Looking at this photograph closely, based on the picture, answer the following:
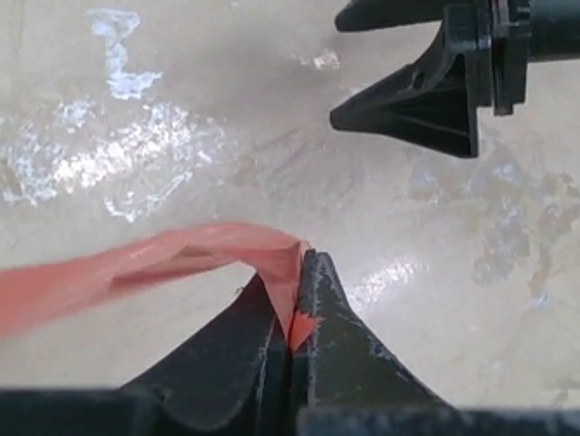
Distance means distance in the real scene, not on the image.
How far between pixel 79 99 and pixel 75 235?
0.080 metres

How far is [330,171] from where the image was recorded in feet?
1.519

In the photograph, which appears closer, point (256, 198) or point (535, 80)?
point (256, 198)

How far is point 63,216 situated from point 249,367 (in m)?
0.342

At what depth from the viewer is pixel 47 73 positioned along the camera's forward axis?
0.403 metres

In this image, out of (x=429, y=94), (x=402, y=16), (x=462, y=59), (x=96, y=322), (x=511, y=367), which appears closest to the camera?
(x=462, y=59)

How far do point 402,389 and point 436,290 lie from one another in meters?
0.422

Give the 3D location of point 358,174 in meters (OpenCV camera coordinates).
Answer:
(0.048, -0.031, 0.471)

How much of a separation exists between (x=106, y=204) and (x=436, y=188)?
23.1cm

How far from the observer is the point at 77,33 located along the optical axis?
0.409m

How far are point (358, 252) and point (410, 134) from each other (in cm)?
13.5

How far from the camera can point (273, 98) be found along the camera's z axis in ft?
1.479

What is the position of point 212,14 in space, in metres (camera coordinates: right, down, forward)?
(-0.051, -0.134, 0.439)

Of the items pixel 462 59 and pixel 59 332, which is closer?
pixel 462 59

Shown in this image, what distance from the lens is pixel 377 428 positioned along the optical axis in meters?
0.034

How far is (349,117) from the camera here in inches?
13.87

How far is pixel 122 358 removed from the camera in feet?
1.353

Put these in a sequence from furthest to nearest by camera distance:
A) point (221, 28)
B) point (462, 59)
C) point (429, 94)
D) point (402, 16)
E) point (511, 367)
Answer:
1. point (511, 367)
2. point (221, 28)
3. point (402, 16)
4. point (429, 94)
5. point (462, 59)

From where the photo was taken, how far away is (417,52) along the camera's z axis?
493mm

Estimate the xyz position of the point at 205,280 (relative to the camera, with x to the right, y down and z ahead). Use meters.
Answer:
(-0.051, 0.038, 0.431)

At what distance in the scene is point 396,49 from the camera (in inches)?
19.12

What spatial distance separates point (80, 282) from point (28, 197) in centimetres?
5.7

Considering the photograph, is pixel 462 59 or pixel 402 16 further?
pixel 402 16
